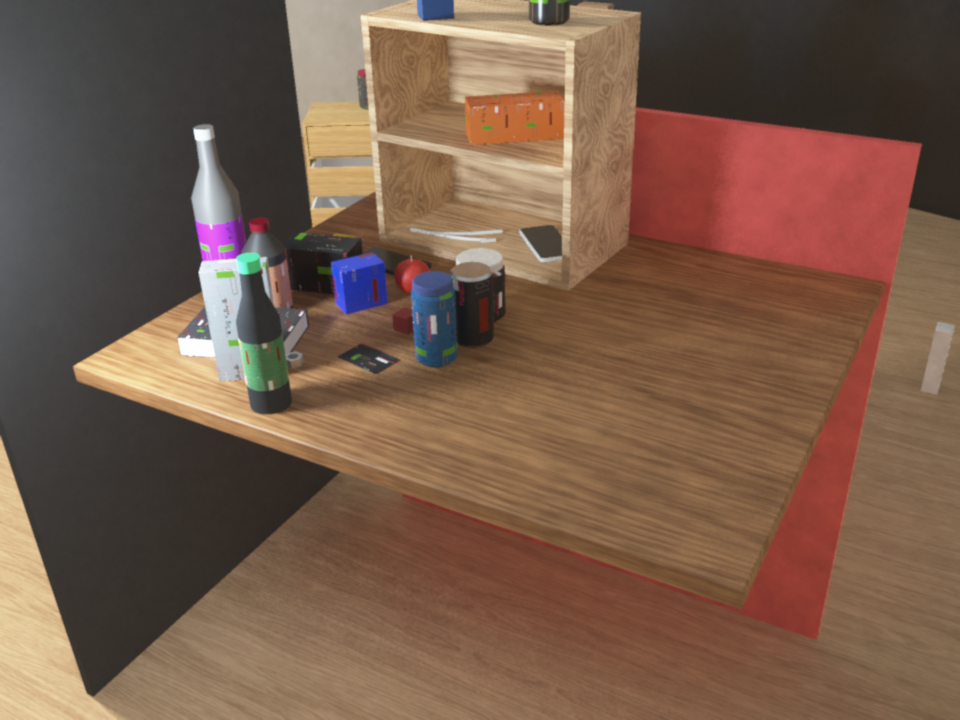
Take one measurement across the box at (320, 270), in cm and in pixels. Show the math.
Real size ≈ 9.9 cm
Endpoints: (319, 292), (324, 235)
Apparent size = √((324 - 319)² + (292 - 235)²) = 57 px
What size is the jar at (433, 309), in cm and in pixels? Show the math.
Real size ≈ 14.4 cm
Endpoints: (431, 271), (437, 366)
Apparent size = √((437 - 431)² + (366 - 271)²) = 95 px
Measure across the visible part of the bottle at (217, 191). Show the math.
Real size ≈ 7.0 cm
Endpoints: (192, 196), (235, 189)
Apparent size = √((235 - 192)² + (196 - 189)²) = 44 px
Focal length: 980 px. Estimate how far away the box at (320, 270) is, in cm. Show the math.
Depth = focal length × real size / apparent size = 980 × 9.9 / 57 = 170.2 cm
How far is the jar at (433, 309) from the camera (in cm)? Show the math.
Depth = focal length × real size / apparent size = 980 × 14.4 / 95 = 148.5 cm
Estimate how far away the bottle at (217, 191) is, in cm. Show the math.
Depth = focal length × real size / apparent size = 980 × 7.0 / 44 = 155.9 cm
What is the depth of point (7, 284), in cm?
165.2
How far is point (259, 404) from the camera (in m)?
1.39
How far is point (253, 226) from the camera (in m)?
1.57
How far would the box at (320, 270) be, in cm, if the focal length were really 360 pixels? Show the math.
Depth = focal length × real size / apparent size = 360 × 9.9 / 57 = 62.5 cm
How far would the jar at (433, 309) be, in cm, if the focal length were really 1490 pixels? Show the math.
Depth = focal length × real size / apparent size = 1490 × 14.4 / 95 = 225.9 cm
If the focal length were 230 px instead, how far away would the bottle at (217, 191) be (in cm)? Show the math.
Depth = focal length × real size / apparent size = 230 × 7.0 / 44 = 36.6 cm
